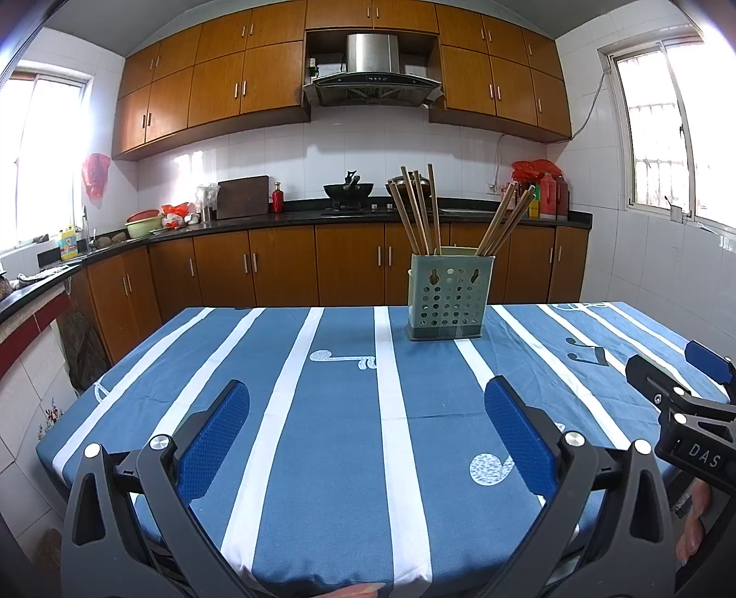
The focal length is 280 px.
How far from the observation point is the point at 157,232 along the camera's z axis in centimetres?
156.9

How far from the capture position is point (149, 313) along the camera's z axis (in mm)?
1416

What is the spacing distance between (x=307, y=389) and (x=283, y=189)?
6.156 ft

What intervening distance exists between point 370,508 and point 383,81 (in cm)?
184.5

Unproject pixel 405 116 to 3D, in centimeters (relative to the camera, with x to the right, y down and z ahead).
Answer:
(28.5, -134.2, 177.5)

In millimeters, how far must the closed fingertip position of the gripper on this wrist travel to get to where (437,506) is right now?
151

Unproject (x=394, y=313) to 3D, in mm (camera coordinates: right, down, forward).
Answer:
(53, 30, 557)

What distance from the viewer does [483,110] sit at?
4.781 feet

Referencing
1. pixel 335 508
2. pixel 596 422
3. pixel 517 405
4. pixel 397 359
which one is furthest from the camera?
pixel 397 359

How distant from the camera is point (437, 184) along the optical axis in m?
1.956

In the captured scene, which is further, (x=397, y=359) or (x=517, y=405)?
(x=397, y=359)

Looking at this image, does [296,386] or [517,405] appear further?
[296,386]

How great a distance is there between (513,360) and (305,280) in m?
1.317

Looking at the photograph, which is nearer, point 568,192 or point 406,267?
point 406,267

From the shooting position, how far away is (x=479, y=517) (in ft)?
0.528

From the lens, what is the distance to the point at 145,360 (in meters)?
0.357

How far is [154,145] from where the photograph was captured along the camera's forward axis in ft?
4.658

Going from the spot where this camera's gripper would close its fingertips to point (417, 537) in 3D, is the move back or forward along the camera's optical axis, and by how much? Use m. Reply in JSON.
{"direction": "forward", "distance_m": 0.022}

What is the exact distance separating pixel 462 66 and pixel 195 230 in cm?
200.2

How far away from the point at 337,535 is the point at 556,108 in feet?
8.321

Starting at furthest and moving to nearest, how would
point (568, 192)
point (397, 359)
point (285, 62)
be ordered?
point (568, 192), point (285, 62), point (397, 359)

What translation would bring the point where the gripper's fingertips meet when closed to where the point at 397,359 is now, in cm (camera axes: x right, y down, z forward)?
(4.4, 5.3, 26.9)

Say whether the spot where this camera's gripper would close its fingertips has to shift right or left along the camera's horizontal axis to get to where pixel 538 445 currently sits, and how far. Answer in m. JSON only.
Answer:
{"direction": "right", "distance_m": 0.050}

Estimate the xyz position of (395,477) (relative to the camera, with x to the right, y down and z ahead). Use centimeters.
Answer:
(2.5, 15.5, 21.1)

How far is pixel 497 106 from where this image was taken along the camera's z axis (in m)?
1.445

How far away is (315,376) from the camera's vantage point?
359 millimetres

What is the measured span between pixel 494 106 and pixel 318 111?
1242 mm
